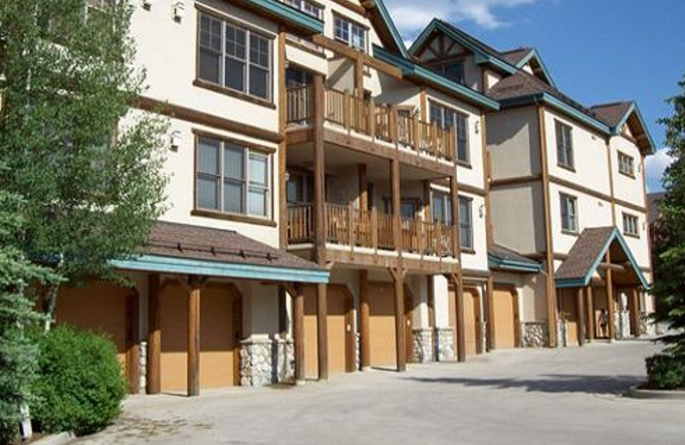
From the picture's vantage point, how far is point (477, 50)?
3650 cm

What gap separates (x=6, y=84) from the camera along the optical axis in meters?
12.8

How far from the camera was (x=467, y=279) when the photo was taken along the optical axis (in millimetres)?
32017

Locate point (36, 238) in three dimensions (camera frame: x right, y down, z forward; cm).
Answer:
(-432, 23, 1230)

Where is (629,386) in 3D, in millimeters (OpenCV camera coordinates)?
(6188, 3533, 18807)

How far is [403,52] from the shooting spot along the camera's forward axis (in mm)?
29582

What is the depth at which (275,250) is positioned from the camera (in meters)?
21.0

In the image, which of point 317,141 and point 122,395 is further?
point 317,141

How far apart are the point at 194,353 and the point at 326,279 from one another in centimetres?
449

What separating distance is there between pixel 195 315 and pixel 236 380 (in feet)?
12.2

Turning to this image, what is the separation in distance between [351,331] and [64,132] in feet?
47.0

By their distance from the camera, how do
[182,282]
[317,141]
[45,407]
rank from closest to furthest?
[45,407]
[182,282]
[317,141]

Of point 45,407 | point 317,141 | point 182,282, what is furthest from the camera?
point 317,141

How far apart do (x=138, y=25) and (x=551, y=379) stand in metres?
12.8

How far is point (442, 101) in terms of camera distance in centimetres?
3129

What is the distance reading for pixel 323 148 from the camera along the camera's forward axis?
914 inches

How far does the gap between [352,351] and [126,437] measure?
13272 millimetres

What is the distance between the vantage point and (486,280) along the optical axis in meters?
32.9

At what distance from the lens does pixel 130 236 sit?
1319cm

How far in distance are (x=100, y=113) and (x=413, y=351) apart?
1805 centimetres

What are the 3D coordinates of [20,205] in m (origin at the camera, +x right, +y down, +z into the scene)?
(-4.22, -0.22, 11.40)

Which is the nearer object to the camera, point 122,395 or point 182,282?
point 122,395

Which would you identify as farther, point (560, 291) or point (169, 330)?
point (560, 291)
